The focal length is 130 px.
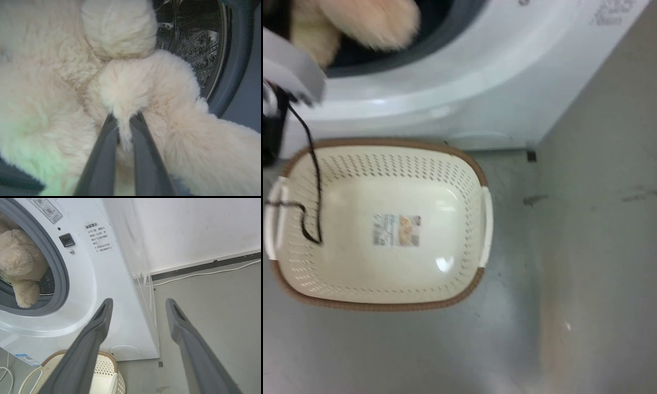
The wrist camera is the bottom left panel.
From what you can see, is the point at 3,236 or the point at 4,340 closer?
the point at 3,236

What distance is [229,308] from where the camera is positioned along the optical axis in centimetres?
57.1

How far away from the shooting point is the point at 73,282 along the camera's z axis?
31.1 cm

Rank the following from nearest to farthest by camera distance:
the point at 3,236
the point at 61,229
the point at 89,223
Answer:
the point at 89,223
the point at 61,229
the point at 3,236

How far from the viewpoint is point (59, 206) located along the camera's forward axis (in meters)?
0.213

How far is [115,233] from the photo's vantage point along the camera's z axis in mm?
218

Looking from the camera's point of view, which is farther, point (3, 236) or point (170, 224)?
point (170, 224)

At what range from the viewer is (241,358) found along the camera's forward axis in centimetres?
42.2

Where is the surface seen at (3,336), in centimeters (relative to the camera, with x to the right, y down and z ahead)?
(-45.3, 14.6, 47.0)

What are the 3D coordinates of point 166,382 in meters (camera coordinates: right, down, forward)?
(0.122, 0.292, 0.442)

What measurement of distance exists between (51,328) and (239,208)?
3.114 feet

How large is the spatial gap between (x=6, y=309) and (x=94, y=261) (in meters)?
0.357

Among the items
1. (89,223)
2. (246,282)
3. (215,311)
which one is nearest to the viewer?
(89,223)

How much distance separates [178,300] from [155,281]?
9.44 inches

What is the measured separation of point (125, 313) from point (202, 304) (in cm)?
47.0

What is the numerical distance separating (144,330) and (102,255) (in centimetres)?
23.3

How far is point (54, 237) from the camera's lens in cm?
24.7

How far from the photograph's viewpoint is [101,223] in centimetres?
20.7

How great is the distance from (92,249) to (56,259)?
0.093 m

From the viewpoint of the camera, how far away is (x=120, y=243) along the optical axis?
22.9cm

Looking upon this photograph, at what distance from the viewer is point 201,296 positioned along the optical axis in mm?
671

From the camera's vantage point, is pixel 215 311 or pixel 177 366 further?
pixel 215 311

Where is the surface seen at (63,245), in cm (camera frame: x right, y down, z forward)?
(-12.6, -9.6, 25.2)
